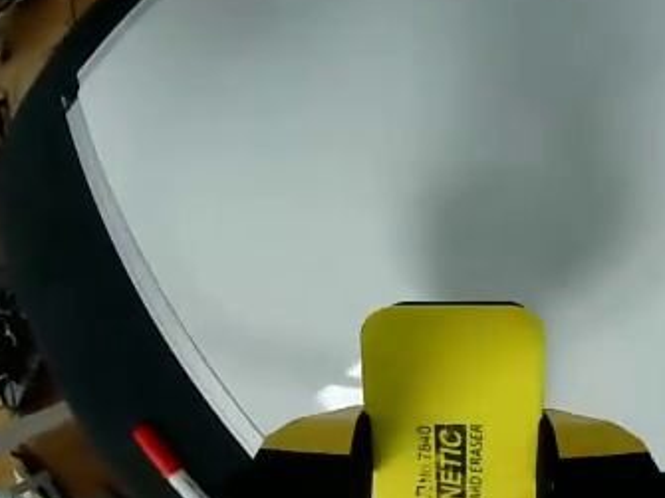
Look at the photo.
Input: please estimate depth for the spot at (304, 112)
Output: 20.8 cm
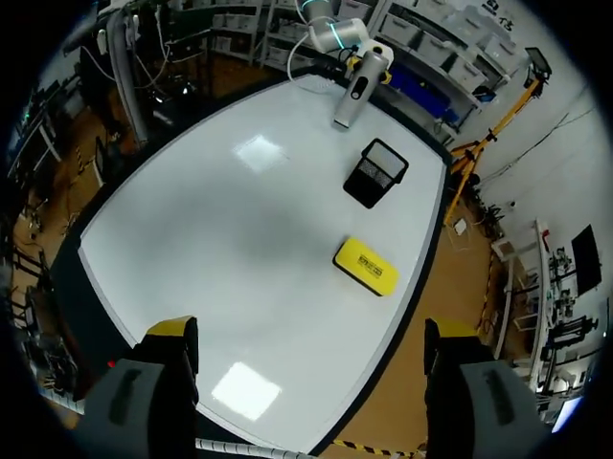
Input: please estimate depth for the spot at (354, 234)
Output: 35.3 cm
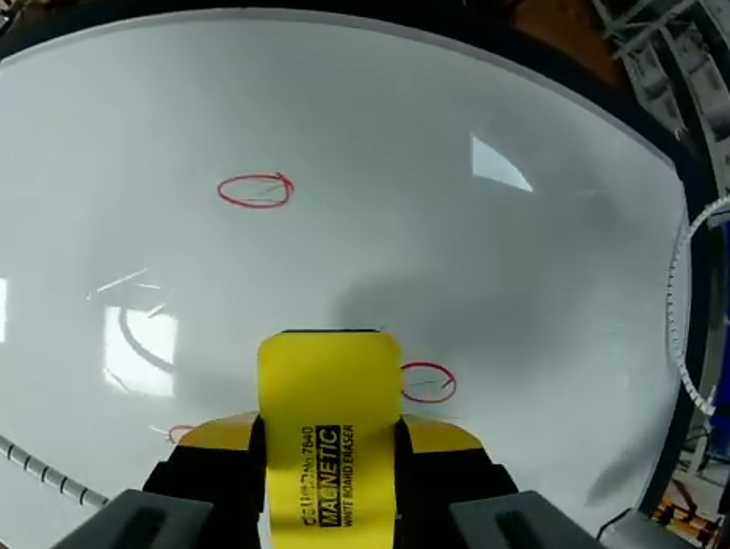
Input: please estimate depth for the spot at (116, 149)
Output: 16.4 cm
